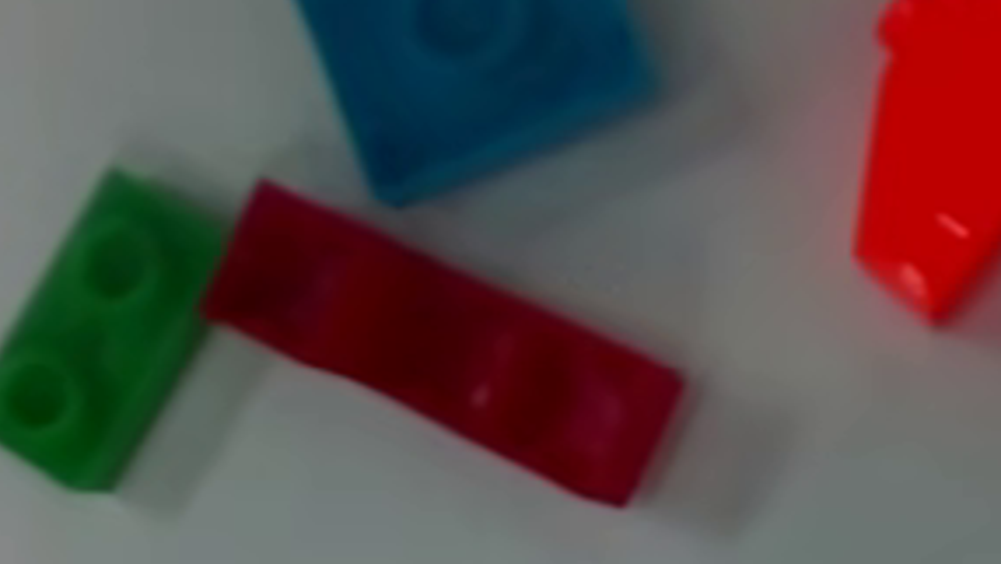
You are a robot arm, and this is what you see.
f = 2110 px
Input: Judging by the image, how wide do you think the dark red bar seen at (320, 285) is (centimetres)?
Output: 1.5 cm
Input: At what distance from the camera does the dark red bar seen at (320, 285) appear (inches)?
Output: 8.6 in
